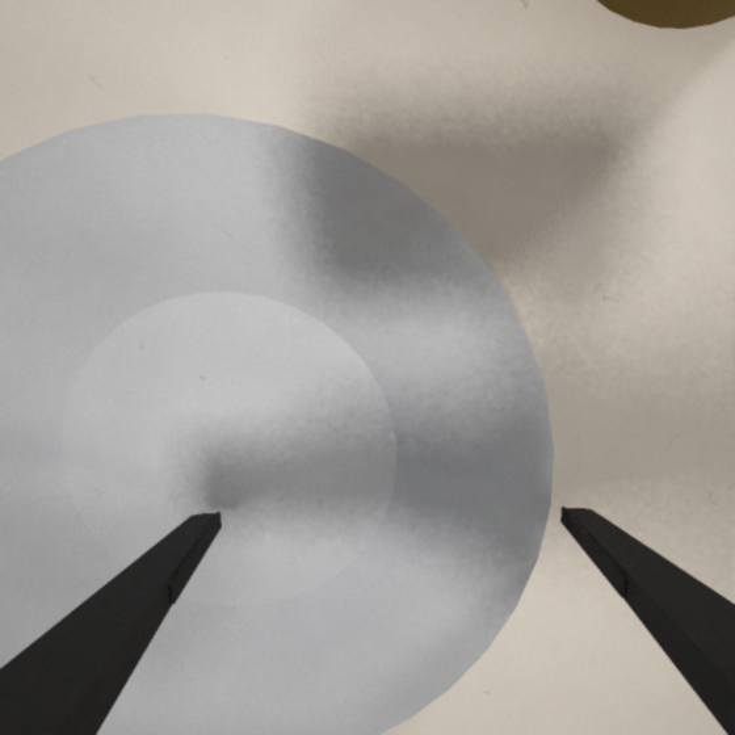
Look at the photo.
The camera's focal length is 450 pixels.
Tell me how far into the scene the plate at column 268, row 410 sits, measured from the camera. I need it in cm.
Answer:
about 11.1 cm
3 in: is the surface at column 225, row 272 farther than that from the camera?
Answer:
yes
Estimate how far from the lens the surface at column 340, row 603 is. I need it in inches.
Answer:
about 4.6 in
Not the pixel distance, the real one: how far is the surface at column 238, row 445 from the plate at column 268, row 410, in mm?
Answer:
about 12 mm
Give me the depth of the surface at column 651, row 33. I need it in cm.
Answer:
about 10.0 cm
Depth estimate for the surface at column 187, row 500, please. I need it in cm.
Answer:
about 11.5 cm
